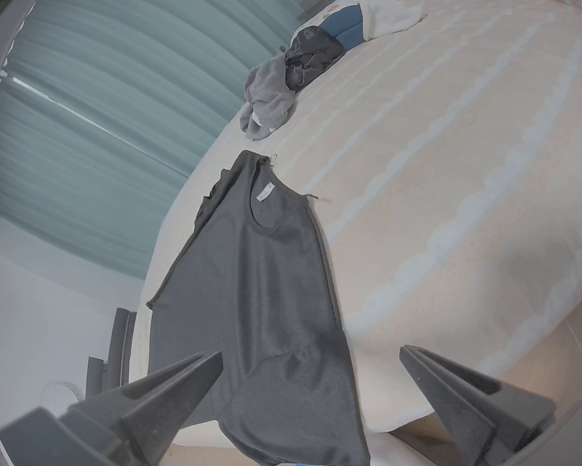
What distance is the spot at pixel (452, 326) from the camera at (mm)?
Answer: Looks like 78 mm.
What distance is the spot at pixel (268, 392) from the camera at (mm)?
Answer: Looks like 130 mm.
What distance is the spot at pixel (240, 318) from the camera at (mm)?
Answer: Looks like 196 mm.
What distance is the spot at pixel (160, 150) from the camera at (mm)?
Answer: Looks like 1397 mm.
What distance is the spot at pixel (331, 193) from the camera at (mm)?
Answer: Looks like 197 mm.
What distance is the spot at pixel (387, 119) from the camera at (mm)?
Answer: Looks like 185 mm.
